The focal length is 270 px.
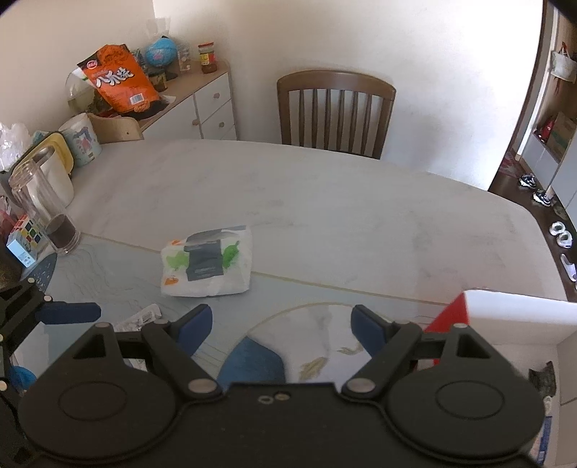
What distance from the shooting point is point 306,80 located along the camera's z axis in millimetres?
839

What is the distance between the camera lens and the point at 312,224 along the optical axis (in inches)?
15.08

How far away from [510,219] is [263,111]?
1035mm

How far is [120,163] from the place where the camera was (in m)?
0.53

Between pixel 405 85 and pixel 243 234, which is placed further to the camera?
pixel 405 85

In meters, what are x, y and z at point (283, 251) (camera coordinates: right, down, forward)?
(0.001, 0.007, 0.354)

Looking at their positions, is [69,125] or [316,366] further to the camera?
[69,125]

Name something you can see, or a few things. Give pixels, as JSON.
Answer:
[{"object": "glass jar", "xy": [43, 209]}]

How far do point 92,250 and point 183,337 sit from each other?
39.2 cm

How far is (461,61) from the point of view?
2.147 feet

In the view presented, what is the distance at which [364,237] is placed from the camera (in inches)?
14.38

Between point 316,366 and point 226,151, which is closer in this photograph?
point 316,366

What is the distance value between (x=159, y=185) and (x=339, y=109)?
2.605 ft

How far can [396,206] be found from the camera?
1.320 feet

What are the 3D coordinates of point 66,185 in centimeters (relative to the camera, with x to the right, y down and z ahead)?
(-46.7, -13.2, 43.1)

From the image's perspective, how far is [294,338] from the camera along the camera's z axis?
279 mm

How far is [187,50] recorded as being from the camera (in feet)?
2.88

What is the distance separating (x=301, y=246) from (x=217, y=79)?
883 mm
